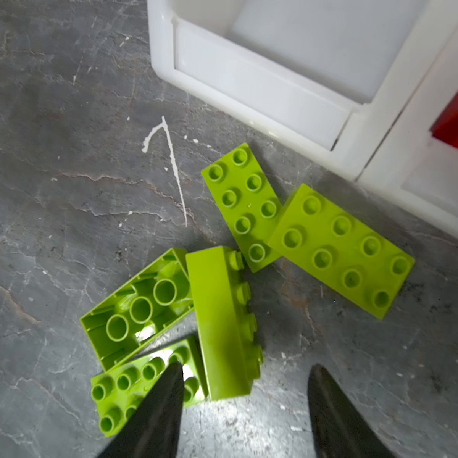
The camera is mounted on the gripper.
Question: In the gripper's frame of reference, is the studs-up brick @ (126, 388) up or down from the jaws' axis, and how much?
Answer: 2.0 inches down.

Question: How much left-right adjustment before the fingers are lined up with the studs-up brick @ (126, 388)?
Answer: 2.6 inches to the left.

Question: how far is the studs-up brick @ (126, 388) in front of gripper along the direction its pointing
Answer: 1.2 inches.

